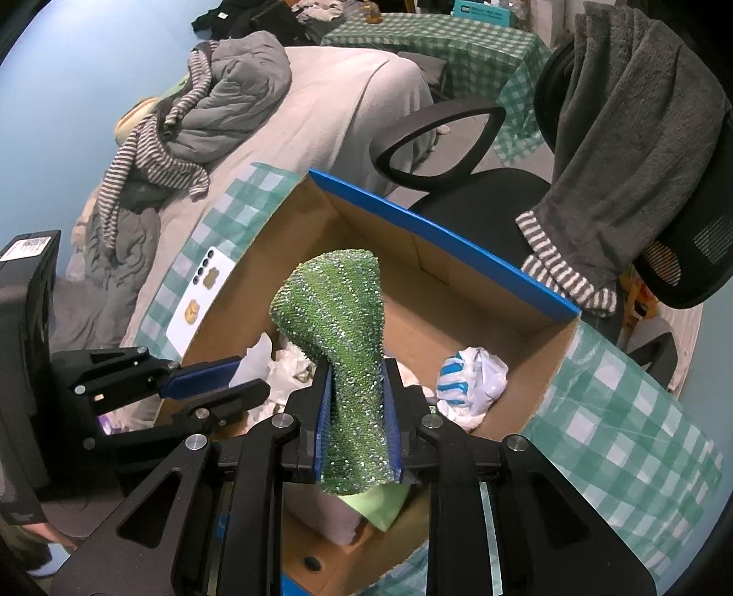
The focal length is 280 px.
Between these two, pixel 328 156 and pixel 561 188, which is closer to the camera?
pixel 561 188

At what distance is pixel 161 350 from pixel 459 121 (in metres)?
1.453

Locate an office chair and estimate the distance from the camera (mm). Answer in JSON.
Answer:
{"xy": [481, 197], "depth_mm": 499}

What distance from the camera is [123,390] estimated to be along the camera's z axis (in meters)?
0.108

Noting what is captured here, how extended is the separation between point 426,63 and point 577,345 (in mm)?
1329

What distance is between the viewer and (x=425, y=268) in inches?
10.01

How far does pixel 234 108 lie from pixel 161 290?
2.283 ft

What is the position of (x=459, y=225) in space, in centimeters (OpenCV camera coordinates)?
(19.9, -13.4, 49.6)

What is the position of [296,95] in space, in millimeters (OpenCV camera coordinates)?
(-211, -732, 822)

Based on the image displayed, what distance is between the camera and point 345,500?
20.5 cm

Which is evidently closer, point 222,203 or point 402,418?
point 402,418

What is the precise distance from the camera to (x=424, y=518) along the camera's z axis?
0.145m

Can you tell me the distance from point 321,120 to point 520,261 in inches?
26.88

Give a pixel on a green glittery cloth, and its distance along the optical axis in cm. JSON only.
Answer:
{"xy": [335, 298], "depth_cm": 10.7}

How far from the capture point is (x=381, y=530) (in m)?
0.196

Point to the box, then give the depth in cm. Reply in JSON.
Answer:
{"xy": [435, 229], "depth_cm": 16.5}

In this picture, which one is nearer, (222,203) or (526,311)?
(526,311)

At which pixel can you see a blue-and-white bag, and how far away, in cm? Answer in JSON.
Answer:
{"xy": [472, 372], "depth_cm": 19.3}

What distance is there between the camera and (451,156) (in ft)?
3.562

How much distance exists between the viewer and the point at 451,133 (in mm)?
1117

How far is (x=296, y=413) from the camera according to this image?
0.270ft
